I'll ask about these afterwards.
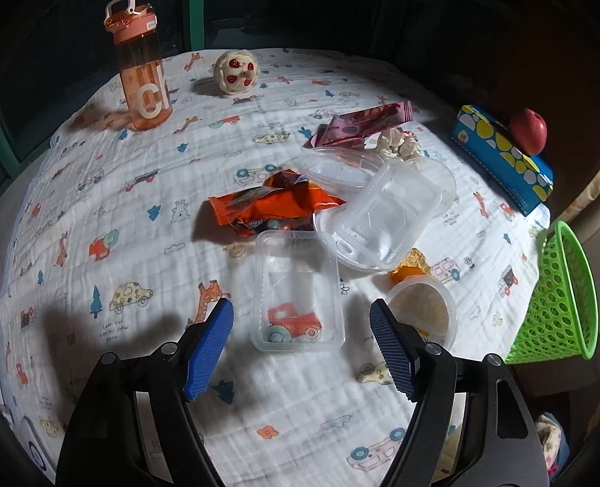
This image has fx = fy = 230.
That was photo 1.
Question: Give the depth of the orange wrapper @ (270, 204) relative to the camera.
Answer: 18.2 centimetres.

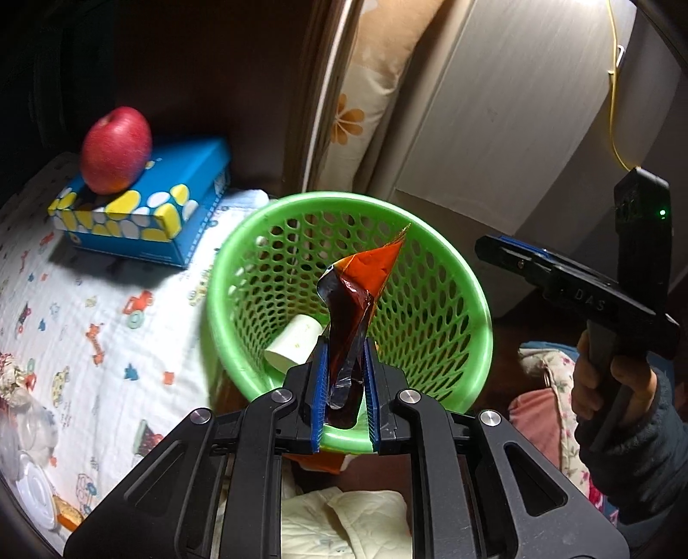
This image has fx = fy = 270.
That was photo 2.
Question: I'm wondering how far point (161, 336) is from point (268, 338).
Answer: 19.8 centimetres.

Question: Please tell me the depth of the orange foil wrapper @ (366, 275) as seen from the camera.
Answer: 10.4 centimetres.

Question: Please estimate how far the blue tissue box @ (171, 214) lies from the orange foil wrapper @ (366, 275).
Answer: 19.3 centimetres.

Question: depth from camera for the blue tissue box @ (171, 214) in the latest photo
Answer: 19.3 centimetres.

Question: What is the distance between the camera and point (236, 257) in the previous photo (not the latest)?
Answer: 18.7 centimetres.

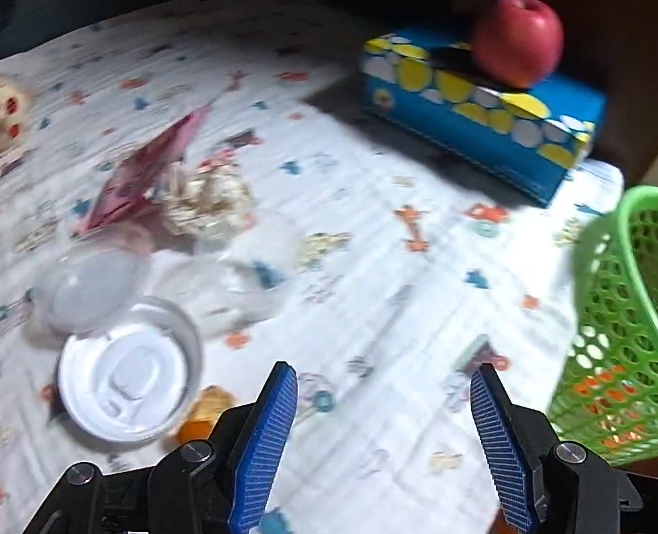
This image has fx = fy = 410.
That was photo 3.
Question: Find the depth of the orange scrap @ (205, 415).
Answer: 20.1 centimetres.

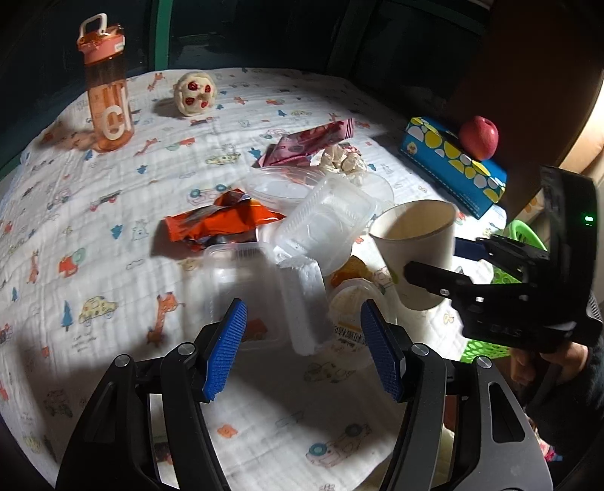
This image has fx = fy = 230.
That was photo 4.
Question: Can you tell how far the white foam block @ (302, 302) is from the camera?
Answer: 14.5 centimetres.

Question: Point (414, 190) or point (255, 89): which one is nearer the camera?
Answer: Point (414, 190).

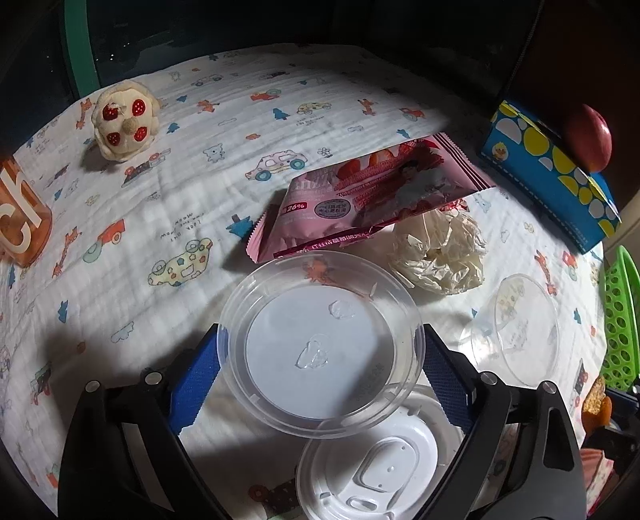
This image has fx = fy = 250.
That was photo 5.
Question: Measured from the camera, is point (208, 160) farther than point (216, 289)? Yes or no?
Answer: Yes.

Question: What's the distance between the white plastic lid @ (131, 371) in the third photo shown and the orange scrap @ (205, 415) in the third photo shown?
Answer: 6.4 centimetres.

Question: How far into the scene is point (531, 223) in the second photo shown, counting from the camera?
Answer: 57.5 centimetres.

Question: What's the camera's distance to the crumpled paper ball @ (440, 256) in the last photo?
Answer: 12.5 centimetres.

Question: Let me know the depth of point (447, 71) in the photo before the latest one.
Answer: 44.0 centimetres.

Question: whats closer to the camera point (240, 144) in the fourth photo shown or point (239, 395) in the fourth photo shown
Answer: Point (239, 395) in the fourth photo shown.

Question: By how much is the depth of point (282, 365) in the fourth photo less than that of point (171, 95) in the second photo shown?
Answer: 5.6 centimetres.

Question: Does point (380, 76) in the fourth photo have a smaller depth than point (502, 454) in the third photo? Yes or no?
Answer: No.

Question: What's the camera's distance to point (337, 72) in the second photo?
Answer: 46.5 centimetres.

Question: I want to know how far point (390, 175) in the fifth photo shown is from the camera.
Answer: 12.3 centimetres.

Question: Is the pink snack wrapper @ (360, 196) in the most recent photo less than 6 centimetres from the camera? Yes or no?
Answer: No.

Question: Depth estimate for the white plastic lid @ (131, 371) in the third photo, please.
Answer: 22.8 centimetres.

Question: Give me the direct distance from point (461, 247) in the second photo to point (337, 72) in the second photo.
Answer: 55.0 centimetres.

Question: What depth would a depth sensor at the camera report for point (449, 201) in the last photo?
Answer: 9.7 centimetres.

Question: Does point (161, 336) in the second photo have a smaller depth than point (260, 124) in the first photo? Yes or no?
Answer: Yes.

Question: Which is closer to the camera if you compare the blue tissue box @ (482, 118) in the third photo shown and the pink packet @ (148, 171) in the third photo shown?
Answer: The pink packet.

